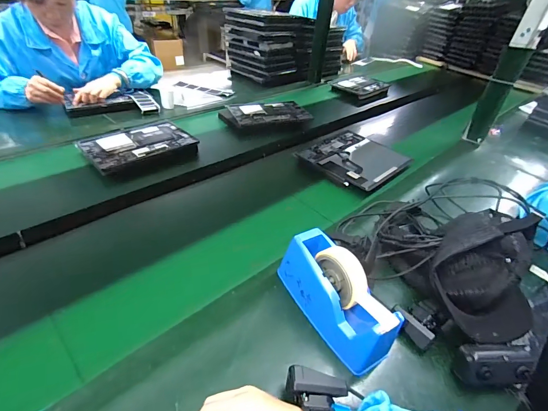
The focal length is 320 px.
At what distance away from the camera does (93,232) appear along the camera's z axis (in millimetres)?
722

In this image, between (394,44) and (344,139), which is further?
(394,44)

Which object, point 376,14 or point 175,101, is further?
point 376,14

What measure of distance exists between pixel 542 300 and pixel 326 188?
1.532ft

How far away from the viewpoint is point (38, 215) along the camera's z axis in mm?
1028

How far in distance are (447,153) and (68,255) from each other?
1165 mm

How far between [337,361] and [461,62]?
2.118m

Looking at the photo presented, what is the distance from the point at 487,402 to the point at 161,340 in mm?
475

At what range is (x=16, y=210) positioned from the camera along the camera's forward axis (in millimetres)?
977

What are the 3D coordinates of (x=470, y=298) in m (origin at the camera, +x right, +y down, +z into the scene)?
(0.298, 0.141, 0.478)

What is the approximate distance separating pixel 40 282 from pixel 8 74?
752mm

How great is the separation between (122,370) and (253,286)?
214mm

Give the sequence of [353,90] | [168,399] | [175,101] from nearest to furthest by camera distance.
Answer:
[168,399] < [175,101] < [353,90]

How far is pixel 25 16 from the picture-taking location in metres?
0.991

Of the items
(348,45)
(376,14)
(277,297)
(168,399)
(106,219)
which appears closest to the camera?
(168,399)

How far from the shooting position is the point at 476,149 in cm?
105.6

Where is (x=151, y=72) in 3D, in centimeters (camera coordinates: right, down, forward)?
(-42.1, -45.6, 111.7)

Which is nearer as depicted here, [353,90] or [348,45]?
[353,90]

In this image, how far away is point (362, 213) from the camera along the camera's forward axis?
0.696m

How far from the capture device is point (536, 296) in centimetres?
58.0

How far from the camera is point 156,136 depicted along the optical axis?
2.825 ft

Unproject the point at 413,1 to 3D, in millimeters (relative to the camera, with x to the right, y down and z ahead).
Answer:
(806, -1169, 1887)

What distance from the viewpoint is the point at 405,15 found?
195.9cm
